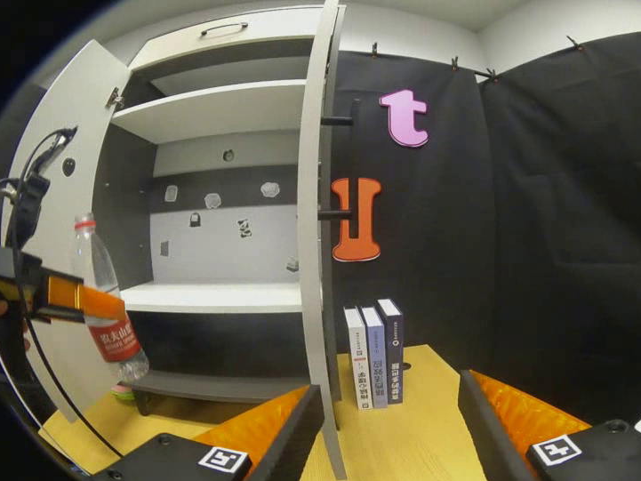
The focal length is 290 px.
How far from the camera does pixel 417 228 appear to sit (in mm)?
988

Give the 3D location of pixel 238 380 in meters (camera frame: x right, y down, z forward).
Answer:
(-0.201, 0.343, 0.547)

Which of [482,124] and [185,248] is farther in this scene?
[482,124]

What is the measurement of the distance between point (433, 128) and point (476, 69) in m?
0.562

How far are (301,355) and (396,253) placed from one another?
52.7 centimetres

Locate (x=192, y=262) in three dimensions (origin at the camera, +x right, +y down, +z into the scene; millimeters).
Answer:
(-351, 60, 716)

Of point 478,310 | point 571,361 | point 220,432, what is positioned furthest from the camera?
point 478,310

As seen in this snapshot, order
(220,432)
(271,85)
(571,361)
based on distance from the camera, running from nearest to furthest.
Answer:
(220,432) → (271,85) → (571,361)

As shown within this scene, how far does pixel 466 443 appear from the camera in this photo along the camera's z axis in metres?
0.380

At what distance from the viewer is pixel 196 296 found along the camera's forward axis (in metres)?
0.527

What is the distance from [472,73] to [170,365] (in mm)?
1748

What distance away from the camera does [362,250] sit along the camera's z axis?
0.961 m

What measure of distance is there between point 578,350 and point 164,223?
1.362 metres

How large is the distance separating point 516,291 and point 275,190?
3.124ft

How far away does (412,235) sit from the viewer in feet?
3.239

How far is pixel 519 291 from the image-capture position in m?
0.870

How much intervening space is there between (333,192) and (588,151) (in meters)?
0.898

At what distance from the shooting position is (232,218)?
71.6 cm

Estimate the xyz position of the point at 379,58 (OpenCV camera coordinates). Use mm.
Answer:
(204, -960, 1038)

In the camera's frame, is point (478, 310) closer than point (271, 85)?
No

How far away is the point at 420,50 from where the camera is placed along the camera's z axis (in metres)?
1.070

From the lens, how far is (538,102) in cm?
74.3

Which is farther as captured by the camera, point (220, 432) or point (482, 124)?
point (482, 124)
